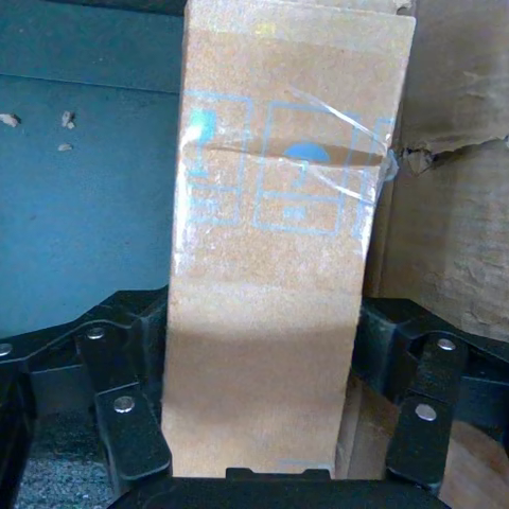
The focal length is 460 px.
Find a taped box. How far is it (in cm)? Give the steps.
Position in the image: (295, 64)
Endpoints: (174, 232), (368, 244)
Apparent size = sqrt((368 - 174)^2 + (244 - 232)^2) = 194 px
Real size ≈ 5.1 cm
Depth = focal length * real size / apparent size = 460 * 5.1 / 194 = 12.1 cm
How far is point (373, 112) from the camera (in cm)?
11.6
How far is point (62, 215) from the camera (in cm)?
27.4
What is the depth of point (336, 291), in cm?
12.4
